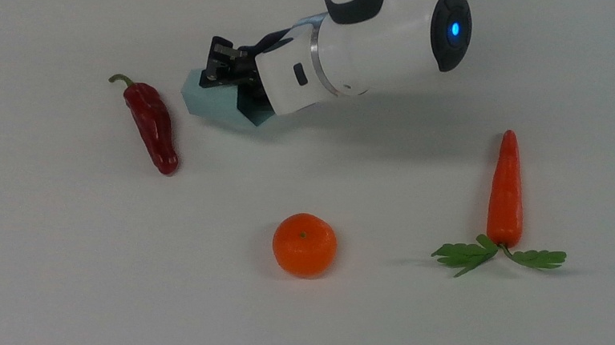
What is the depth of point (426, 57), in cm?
62.8
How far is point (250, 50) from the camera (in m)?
0.775
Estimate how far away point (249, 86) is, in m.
0.833
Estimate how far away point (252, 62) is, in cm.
77.1
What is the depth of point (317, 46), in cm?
69.6
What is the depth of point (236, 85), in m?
0.850
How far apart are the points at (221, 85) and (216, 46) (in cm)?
9.3
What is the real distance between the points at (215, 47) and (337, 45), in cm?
16.8
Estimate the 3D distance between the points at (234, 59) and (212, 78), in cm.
8.2
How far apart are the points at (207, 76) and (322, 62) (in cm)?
21.4
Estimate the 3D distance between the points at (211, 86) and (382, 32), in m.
0.313
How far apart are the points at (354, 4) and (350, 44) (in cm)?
3.9
